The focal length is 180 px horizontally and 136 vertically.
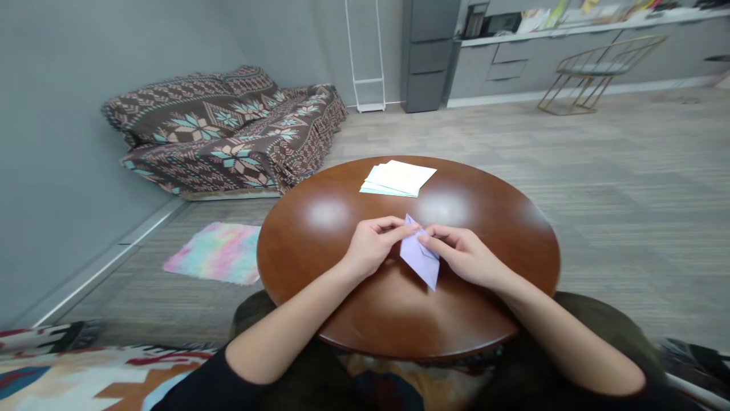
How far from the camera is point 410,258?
0.245m

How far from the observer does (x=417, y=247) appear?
248mm

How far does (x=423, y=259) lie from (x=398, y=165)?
1.291 feet

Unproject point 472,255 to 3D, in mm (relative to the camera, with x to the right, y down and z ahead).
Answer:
(119, 76, 212)

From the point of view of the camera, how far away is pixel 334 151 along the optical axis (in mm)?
2046

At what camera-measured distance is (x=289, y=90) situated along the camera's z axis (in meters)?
2.836

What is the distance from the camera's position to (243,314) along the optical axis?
0.314 metres

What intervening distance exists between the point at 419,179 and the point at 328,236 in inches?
11.88

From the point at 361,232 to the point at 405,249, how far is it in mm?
69

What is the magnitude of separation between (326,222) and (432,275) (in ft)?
0.826

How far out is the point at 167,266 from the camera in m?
1.112

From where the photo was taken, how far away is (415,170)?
1.675ft

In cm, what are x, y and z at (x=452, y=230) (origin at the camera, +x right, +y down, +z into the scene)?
(10.9, 4.3, 24.4)

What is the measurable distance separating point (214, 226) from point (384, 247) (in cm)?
159.5

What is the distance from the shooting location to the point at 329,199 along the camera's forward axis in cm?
45.8

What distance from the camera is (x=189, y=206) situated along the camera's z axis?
1.585 meters

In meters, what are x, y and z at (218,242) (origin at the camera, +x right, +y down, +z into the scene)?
(-1.004, 0.317, 1.177)
